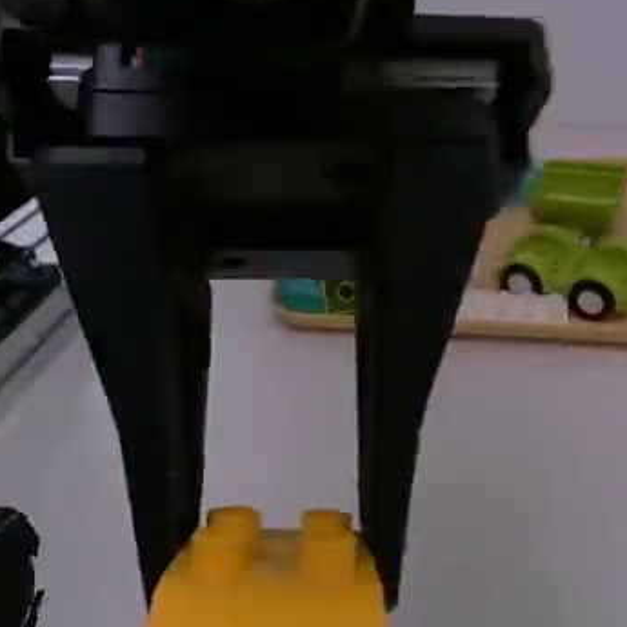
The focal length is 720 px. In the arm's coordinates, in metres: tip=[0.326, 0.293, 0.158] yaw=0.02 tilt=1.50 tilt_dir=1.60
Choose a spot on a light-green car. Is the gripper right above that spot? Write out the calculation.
Light-green car: at (573, 271)
Where the gripper would land: (381, 593)
Gap right in the image: about 0.117 m
Gap up in the image: about 0.345 m
Image right, in the arm's axes = (cos(yaw), sin(yaw)) = (cos(0.02), sin(0.02)) = (1.000, 0.020)
Image up, in the arm's axes = (-sin(yaw), cos(yaw)) = (-0.020, 1.000)
Move = gap right * image right + gap up * image up = 0.117 * (1.000, 0.020) + 0.345 * (-0.020, 1.000) = (0.110, 0.347) m
Goal = tip + move = (0.326, 0.293) + (0.110, 0.347) = (0.436, 0.640) m
Length of the move = sqrt(0.110^2 + 0.347^2) = 0.364 m
Lined up (within 0.02 m)? 0.364 >= 0.02, so no
